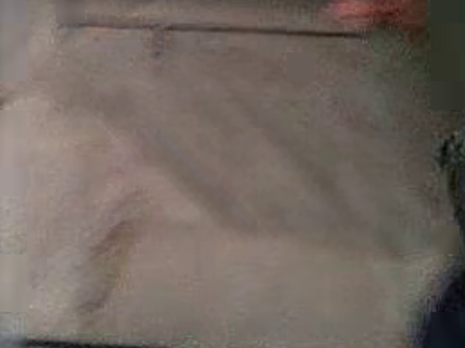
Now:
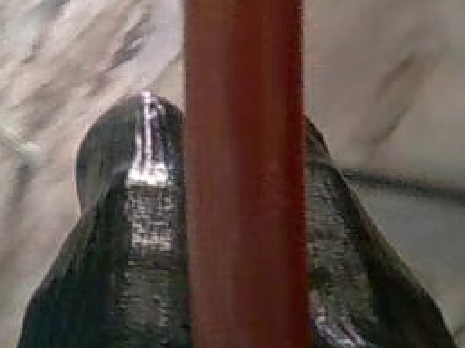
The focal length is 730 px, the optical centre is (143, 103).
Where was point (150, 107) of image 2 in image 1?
moved
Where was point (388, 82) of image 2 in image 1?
[99, 250]
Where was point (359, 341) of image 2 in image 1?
on the gripper
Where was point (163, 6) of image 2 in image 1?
out of view
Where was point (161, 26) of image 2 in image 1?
out of view
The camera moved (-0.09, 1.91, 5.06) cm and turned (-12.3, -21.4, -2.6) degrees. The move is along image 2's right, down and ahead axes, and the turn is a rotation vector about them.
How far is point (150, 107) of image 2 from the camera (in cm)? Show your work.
In image 1: it moved, so can't triangulate
Depth by eye ≈ 8.8 cm
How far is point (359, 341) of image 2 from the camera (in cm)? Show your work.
In image 1: it moves with the camera, so can't triangulate
Depth by eye ≈ 5.9 cm
